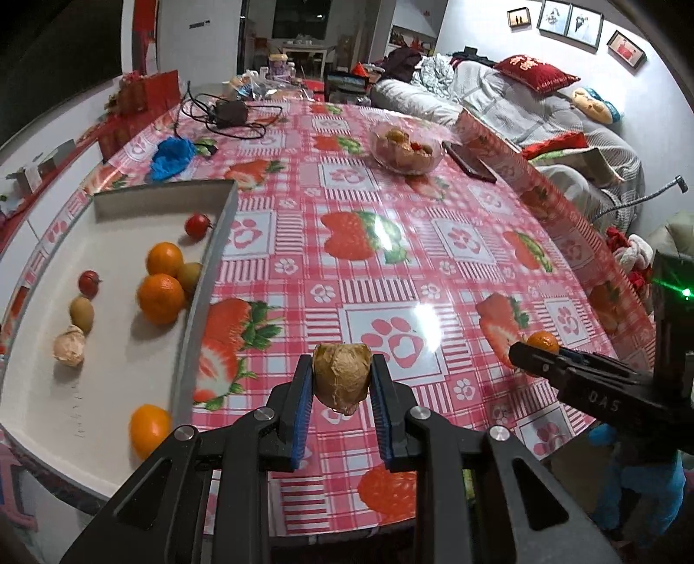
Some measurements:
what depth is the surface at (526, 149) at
Roughly 899 mm from the viewpoint.
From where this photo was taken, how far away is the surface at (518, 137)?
Maybe 1226 mm.
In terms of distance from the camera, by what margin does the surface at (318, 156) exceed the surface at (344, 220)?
The surface at (318, 156) sits 88 mm further back.
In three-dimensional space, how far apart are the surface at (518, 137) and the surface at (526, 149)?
They're about 553 mm apart.
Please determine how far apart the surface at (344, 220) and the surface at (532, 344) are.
approx 215 mm
